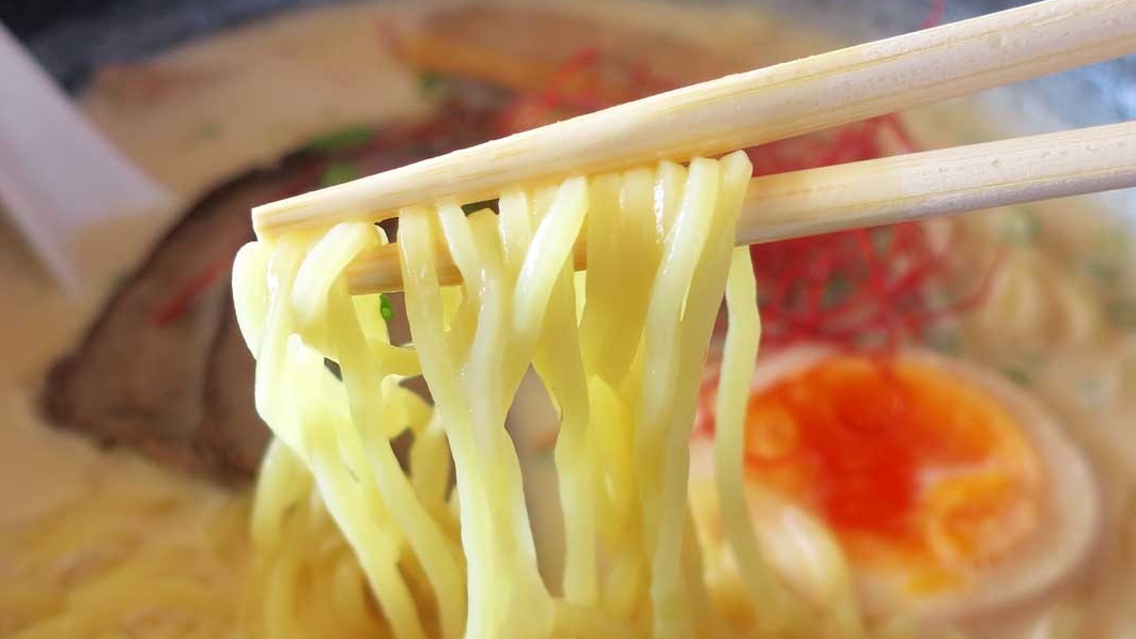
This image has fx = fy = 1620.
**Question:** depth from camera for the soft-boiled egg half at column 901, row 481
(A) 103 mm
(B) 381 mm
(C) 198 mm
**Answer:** C

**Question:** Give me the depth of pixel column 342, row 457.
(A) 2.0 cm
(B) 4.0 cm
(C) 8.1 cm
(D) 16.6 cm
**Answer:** D

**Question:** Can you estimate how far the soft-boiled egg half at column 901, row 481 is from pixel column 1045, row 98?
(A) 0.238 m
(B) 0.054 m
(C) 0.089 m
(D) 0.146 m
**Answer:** C

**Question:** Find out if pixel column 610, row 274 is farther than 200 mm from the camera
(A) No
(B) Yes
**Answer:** A

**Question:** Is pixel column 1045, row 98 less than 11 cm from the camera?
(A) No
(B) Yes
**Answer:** A

